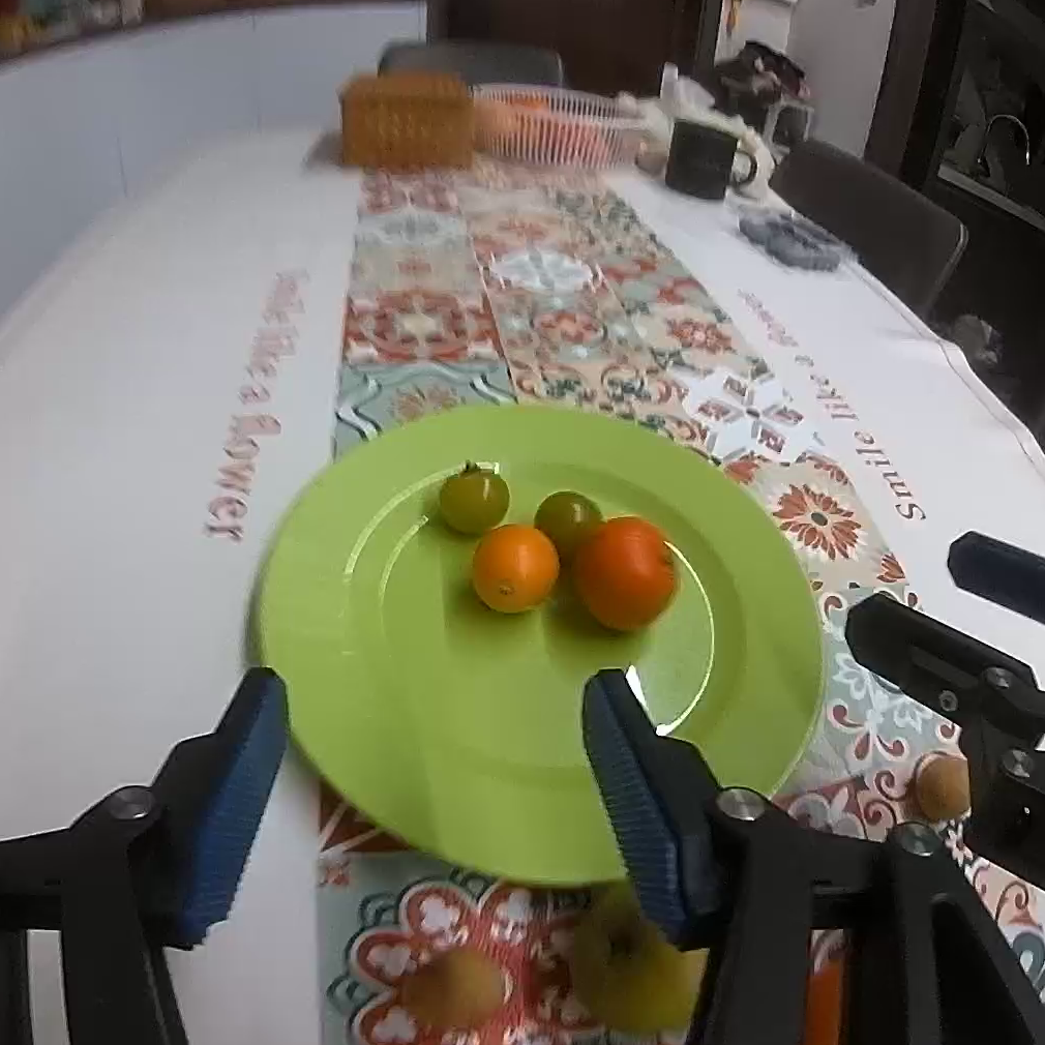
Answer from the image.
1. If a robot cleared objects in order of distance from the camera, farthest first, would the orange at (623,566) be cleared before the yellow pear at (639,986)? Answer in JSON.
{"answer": "yes"}
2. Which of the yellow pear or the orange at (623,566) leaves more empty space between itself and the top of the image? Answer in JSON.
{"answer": "the yellow pear"}
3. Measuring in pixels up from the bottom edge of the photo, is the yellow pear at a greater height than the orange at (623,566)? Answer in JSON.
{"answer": "no"}
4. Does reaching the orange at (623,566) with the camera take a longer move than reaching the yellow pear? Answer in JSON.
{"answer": "yes"}
